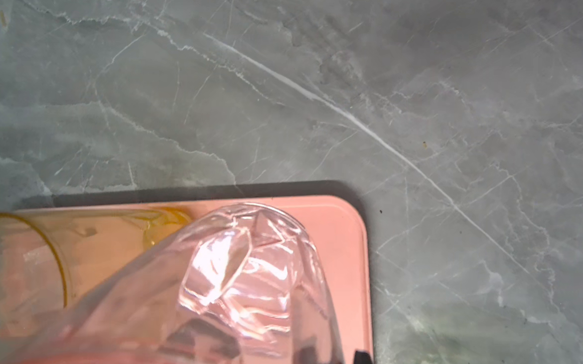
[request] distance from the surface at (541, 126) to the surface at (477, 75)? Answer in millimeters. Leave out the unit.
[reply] 64
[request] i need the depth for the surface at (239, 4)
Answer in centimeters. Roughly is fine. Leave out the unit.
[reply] 32
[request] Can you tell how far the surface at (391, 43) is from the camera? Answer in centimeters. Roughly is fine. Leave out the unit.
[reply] 28
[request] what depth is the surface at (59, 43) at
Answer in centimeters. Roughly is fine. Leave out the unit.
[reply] 38
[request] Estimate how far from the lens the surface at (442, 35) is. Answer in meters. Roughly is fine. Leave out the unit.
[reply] 0.27
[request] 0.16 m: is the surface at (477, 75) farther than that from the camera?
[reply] Yep.
